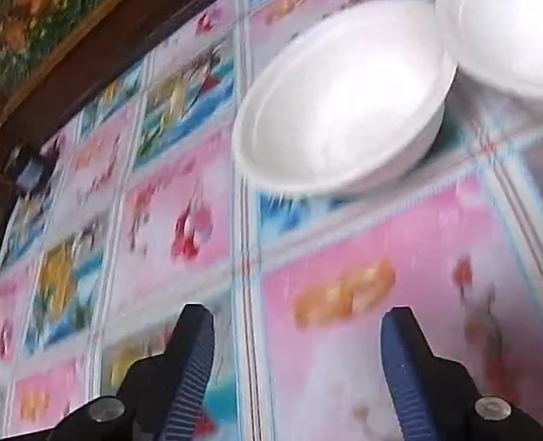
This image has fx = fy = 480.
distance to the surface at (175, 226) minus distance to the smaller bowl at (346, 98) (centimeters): 6.3
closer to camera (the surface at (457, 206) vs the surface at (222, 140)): surface at (457, 206)
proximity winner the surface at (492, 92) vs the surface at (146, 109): surface at (492, 92)
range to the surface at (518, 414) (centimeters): 7.4
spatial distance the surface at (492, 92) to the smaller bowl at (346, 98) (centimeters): 8.8
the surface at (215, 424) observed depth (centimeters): 23.1
